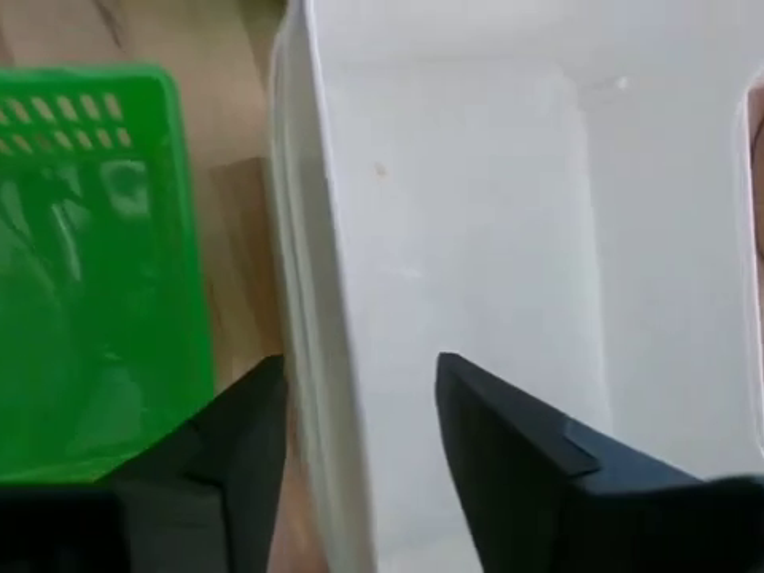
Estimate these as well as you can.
**Question:** How far is the green basket at 7,363 displaced sideways from the gripper fingers, in millimeters? A rough figure will do. Answer in JSON. Count right as positive.
**Answer:** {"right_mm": -131}

**Question:** What's the z-distance of the green basket at 7,363 from the camera, in millimeters? A rough figure will do. Answer in JSON.
**Answer:** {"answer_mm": 198}

